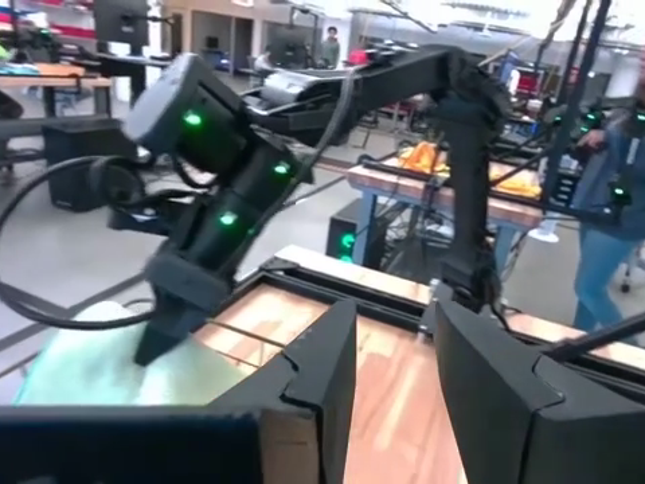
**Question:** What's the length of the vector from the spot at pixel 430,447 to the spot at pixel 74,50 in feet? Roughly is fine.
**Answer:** 13 feet

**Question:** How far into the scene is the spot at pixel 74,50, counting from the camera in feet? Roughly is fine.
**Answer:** 12 feet

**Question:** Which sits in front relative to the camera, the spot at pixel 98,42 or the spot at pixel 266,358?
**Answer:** the spot at pixel 266,358

